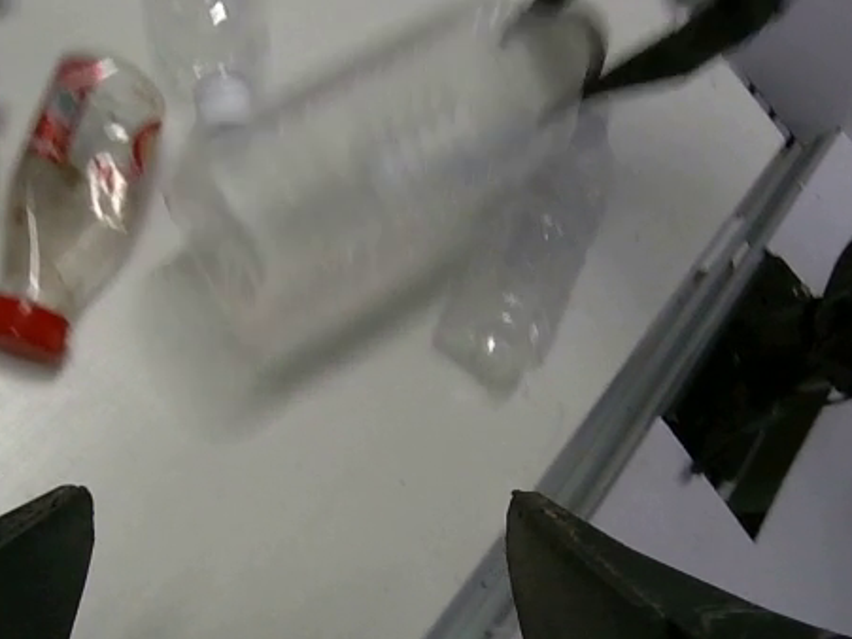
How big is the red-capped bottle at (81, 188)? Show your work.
Real size ≈ 15.5 cm
Edges: (30, 360), (120, 59)
Size in the image = √((120 − 30)² + (360 − 59)²) = 314 px
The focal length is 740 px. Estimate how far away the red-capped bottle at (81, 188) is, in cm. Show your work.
Depth = focal length × real size / size in the image = 740 × 15.5 / 314 = 36.5 cm
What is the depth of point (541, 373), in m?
0.483
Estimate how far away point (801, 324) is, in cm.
49.7
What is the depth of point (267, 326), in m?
0.414
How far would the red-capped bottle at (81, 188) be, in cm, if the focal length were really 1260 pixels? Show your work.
Depth = focal length × real size / size in the image = 1260 × 15.5 / 314 = 62.2 cm
